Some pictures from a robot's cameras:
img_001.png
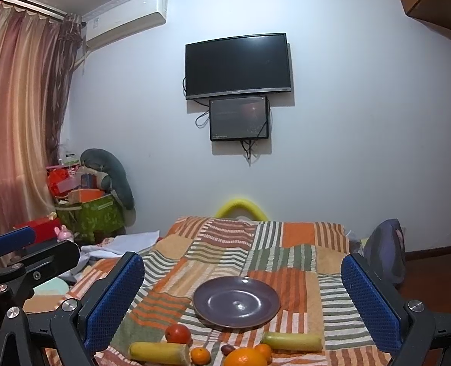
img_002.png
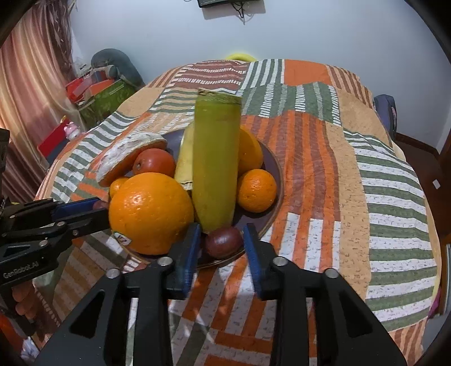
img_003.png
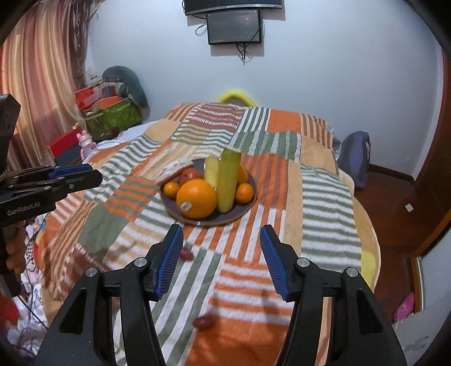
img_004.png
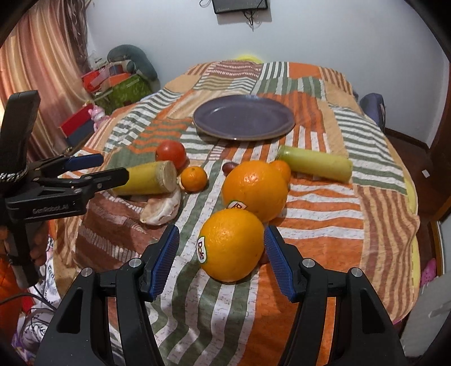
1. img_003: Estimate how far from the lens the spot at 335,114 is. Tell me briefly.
1101 mm, roughly.
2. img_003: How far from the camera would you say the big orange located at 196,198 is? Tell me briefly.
I'd say 264 mm.
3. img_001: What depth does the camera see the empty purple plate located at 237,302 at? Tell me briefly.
Its depth is about 484 mm.
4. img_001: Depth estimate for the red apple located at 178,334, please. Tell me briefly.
350 mm from the camera.
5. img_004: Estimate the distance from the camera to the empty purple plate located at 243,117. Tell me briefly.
Depth: 319 mm.
